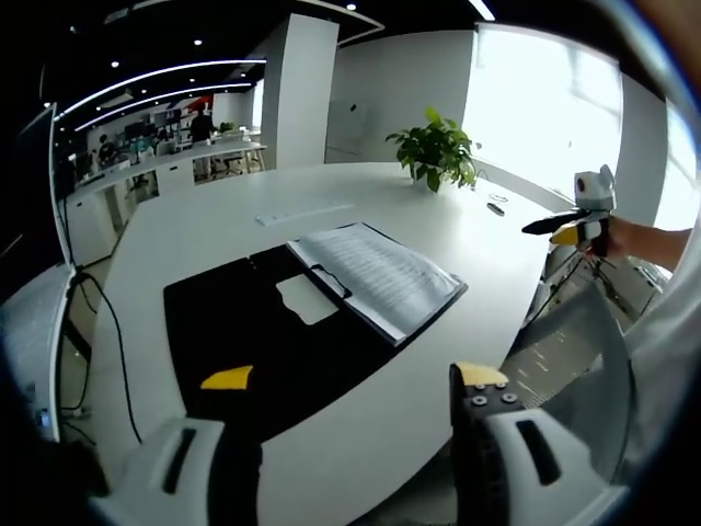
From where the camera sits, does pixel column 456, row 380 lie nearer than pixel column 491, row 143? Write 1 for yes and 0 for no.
1

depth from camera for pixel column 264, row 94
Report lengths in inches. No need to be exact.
92 inches

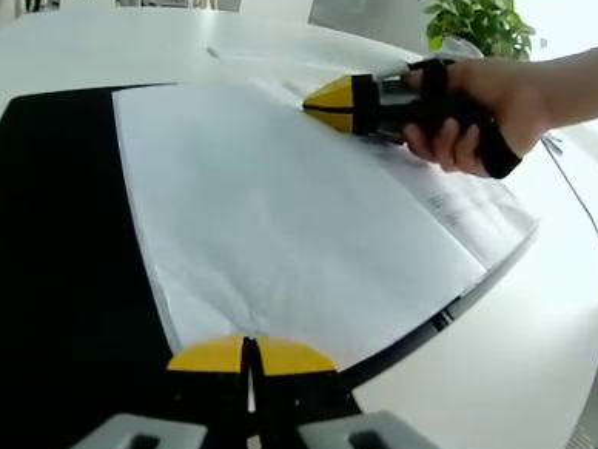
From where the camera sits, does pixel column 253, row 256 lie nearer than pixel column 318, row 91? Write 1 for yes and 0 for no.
1

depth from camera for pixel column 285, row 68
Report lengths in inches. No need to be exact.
18 inches

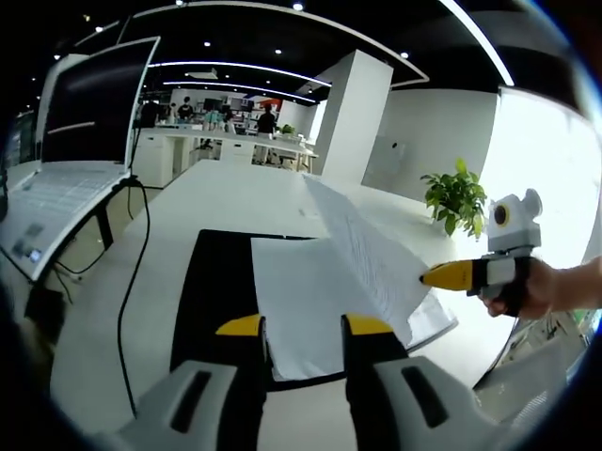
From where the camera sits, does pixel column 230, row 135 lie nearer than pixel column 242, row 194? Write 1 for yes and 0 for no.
0

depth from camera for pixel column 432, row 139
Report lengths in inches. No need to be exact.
94 inches

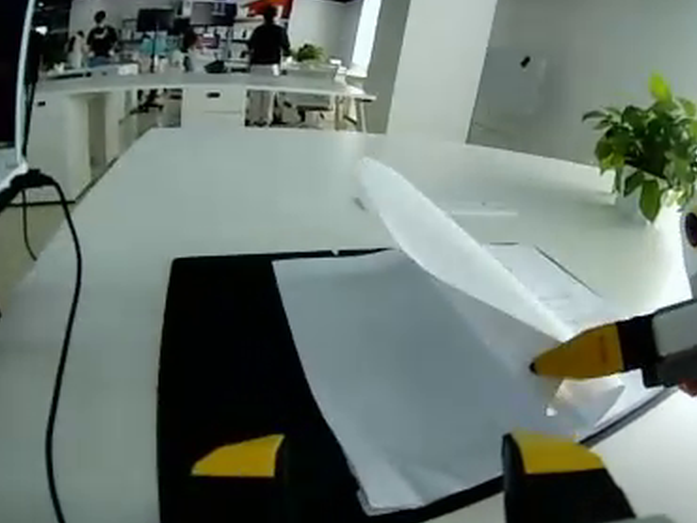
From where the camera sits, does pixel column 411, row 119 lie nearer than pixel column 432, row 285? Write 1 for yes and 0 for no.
0

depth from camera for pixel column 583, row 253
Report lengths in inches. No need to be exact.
22 inches

